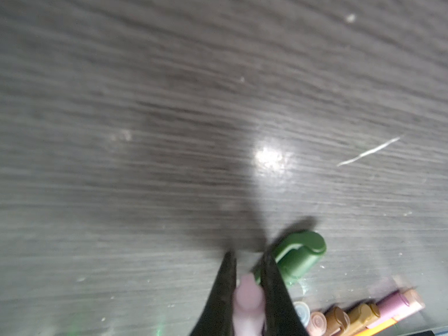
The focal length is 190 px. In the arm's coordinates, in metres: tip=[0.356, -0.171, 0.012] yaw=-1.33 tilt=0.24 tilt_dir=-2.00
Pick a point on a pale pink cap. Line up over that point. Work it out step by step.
Pale pink cap: pixel (247, 301)
Spot straight below the gripper: (245, 266)
Error right in the image: about -0.003 m
Error up in the image: about 0.008 m (measured in the arm's xy plane; from this camera angle, the point appears below the landing spot)
Image right, in the arm's axes = (cos(yaw), sin(yaw)) = (cos(-1.33), sin(-1.33)) = (0.238, -0.971)
Image up, in the arm's axes = (-sin(yaw), cos(yaw)) = (0.971, 0.238)
Move = error right * image right + error up * image up = -0.003 * (0.238, -0.971) + 0.008 * (0.971, 0.238) = (0.007, 0.005) m
Goal = tip + move = (0.356, -0.171) + (0.007, 0.005) = (0.363, -0.166) m
Length of the move = sqrt(0.007^2 + 0.005^2) = 0.009 m
Lined up before the move (within 0.02 m)? 0.009 < 0.02, so yes
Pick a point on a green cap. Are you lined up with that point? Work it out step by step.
Green cap: pixel (298, 255)
Spot straight below the gripper: (245, 266)
Error right in the image: about 0.024 m
Error up in the image: about 0.007 m
Image right, in the arm's axes = (cos(yaw), sin(yaw)) = (cos(-1.33), sin(-1.33)) = (0.238, -0.971)
Image up, in the arm's axes = (-sin(yaw), cos(yaw)) = (0.971, 0.238)
Move = error right * image right + error up * image up = 0.024 * (0.238, -0.971) + 0.007 * (0.971, 0.238) = (0.013, -0.022) m
Goal = tip + move = (0.356, -0.171) + (0.013, -0.022) = (0.369, -0.193) m
Length of the move = sqrt(0.013^2 + (-0.022)^2) = 0.026 m
Lined up (within 0.02 m)? 0.026 >= 0.02, so no
